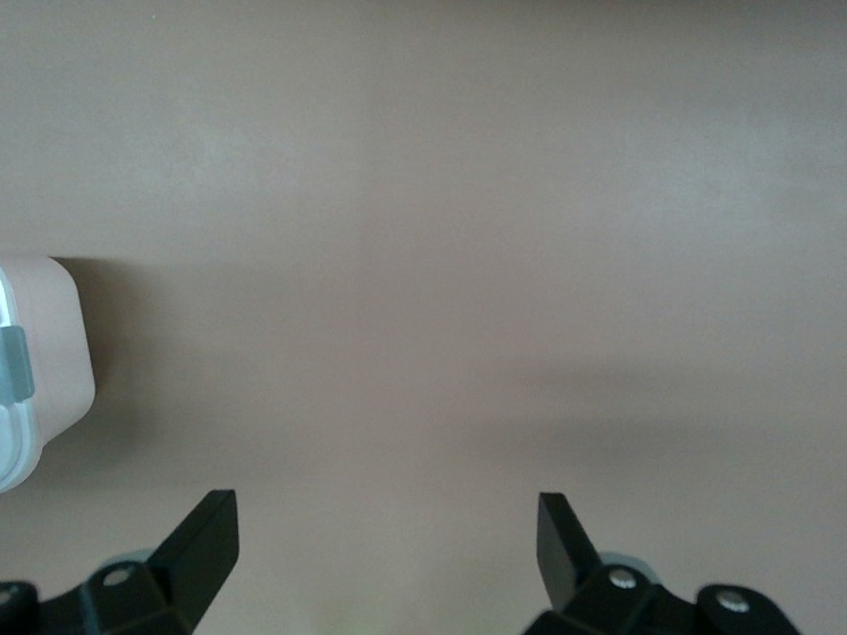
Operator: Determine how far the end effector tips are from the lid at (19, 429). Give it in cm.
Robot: about 44.8 cm
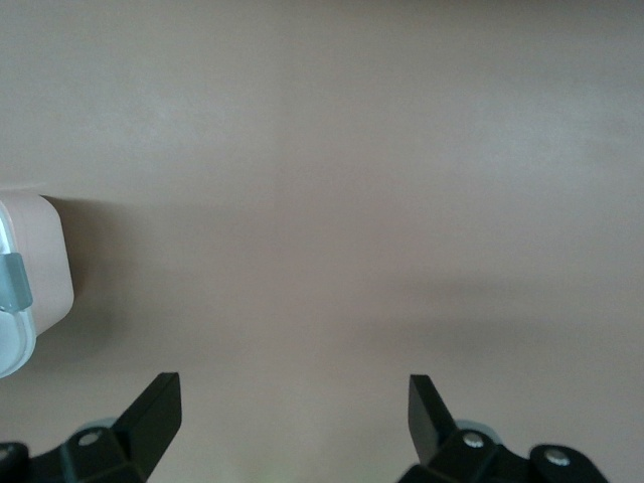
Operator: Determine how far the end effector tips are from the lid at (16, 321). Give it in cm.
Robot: about 44.6 cm
